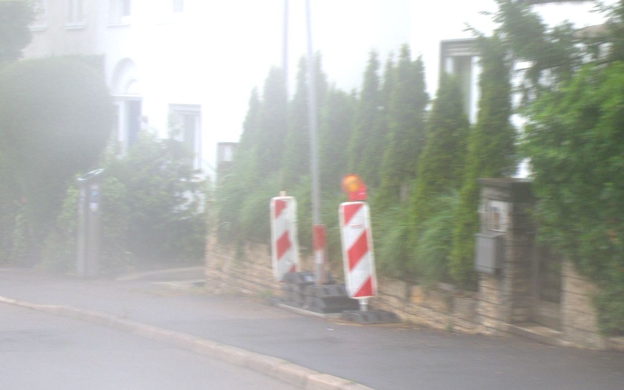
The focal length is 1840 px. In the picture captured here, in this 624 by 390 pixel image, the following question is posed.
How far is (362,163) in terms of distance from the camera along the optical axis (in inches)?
866

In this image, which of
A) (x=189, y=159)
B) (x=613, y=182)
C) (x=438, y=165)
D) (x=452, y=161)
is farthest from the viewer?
(x=189, y=159)

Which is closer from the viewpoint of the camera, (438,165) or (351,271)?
(438,165)

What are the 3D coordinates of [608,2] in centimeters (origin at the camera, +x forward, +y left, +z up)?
(2158, -347, 224)

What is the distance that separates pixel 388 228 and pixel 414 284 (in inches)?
49.1

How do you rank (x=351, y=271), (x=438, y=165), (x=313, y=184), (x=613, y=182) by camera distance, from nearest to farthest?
(x=613, y=182) < (x=438, y=165) < (x=351, y=271) < (x=313, y=184)

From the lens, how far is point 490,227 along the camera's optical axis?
1758 cm

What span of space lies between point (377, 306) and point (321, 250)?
246cm

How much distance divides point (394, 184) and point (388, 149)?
41 centimetres

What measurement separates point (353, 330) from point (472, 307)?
6.71 feet

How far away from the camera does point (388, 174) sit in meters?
20.9

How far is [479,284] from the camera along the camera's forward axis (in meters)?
17.6

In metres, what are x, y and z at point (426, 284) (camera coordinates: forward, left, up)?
(19.14, -1.20, -0.93)

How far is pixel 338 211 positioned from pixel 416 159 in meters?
2.11

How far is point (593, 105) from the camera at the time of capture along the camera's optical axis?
49.1 ft

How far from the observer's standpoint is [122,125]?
3274cm

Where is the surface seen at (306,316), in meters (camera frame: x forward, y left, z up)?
(21.42, 0.06, -1.41)

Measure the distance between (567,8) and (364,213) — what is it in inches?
172

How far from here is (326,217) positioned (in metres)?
22.1

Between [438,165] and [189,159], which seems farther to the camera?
[189,159]

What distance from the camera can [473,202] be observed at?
61.2 feet

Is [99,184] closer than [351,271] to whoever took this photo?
No

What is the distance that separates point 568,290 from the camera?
54.1ft
